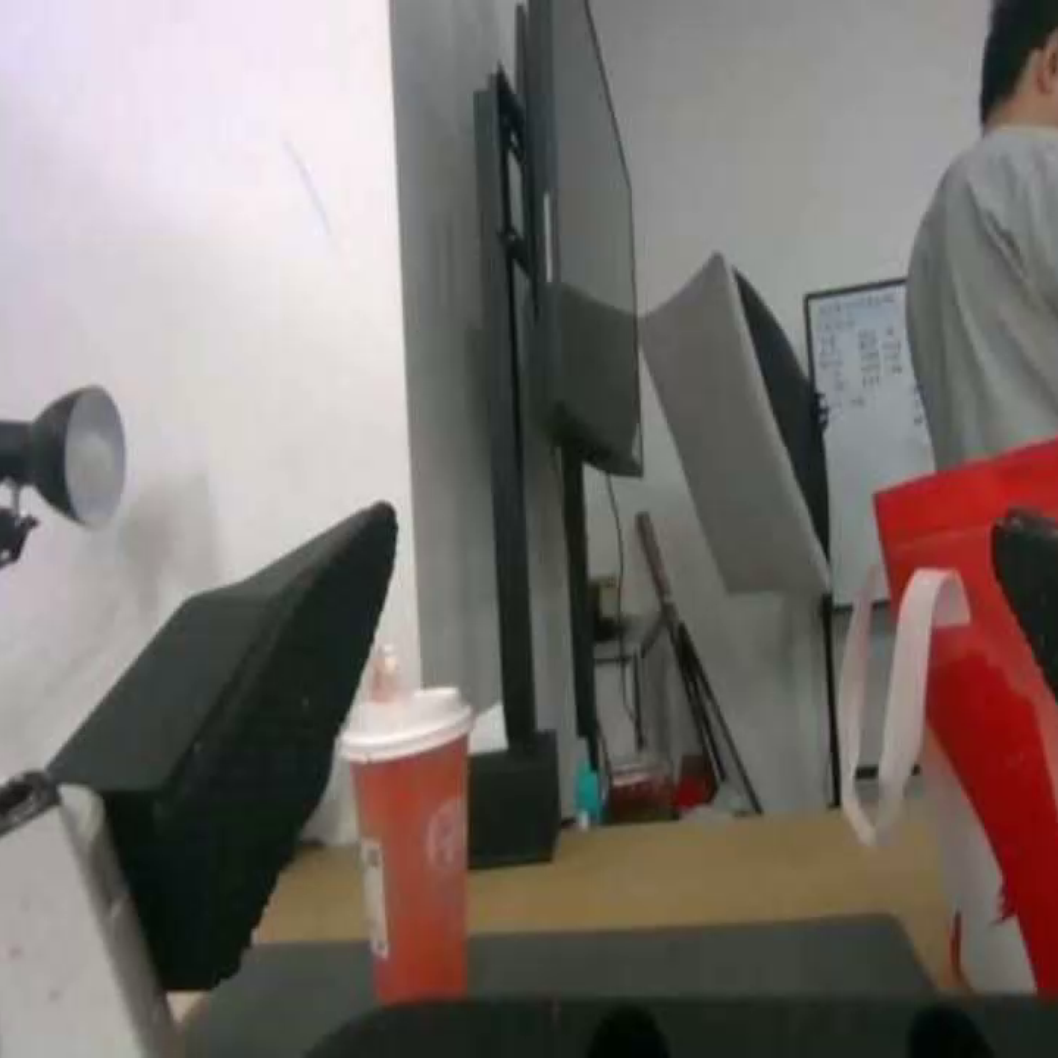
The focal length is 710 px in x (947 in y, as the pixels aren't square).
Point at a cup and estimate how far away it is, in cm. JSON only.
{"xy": [410, 839], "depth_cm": 46.8}
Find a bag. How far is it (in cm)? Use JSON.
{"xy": [997, 720], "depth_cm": 36.4}
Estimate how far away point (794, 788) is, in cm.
336.6
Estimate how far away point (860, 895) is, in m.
0.682
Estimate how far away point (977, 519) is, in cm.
36.5
